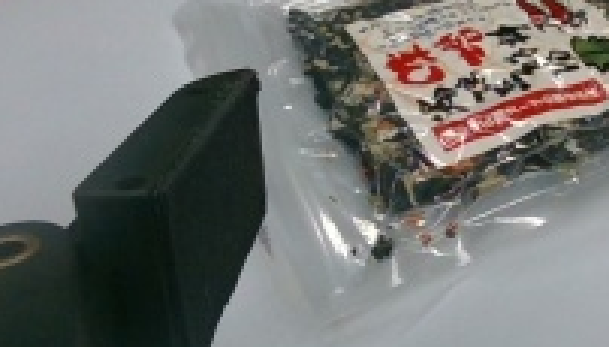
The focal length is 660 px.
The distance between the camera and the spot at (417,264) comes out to 21.8 centimetres.
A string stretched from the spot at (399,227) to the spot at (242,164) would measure 13.5 centimetres.
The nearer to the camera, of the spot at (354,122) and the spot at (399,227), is the spot at (399,227).
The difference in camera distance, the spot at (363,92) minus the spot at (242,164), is 17.2 centimetres.
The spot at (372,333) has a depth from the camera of 21.4 centimetres.
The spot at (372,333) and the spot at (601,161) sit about 10.8 centimetres from each other.
